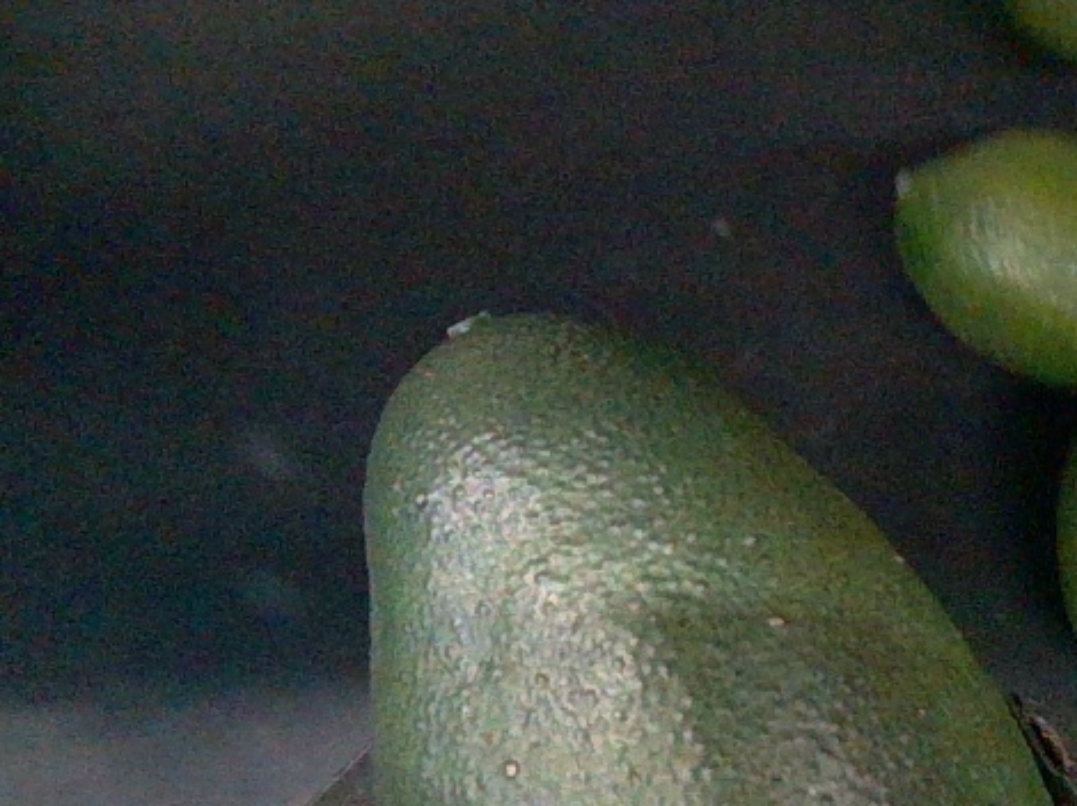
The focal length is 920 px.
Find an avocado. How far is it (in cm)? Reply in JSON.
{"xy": [713, 800], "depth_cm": 6.1}
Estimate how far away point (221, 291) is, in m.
0.268
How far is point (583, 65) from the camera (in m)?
0.269
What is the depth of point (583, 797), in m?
0.062
